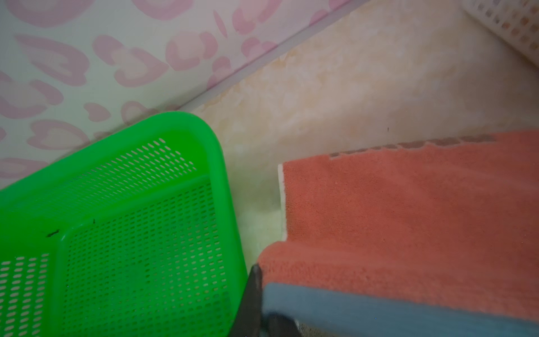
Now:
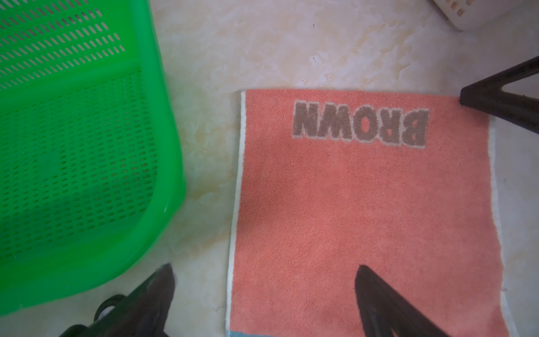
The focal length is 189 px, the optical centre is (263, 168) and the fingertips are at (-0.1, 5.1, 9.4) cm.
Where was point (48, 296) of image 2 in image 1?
out of view
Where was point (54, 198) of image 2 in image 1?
[140, 312]
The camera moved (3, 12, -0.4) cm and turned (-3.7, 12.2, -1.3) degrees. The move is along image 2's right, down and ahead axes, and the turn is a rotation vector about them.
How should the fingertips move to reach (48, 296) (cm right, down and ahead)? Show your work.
In image 1: out of view, so can't triangulate
Estimated depth ~ 10.8 cm
Right of the camera ~ -12.3 cm
Down from the camera ~ 6.9 cm
Offset = (right, down, depth) - fingertips = (-12.3, 6.9, 10.8) - (-0.1, 5.1, 9.4) = (-12.2, 1.8, 1.4) cm
Is that point where the fingertips would close? no
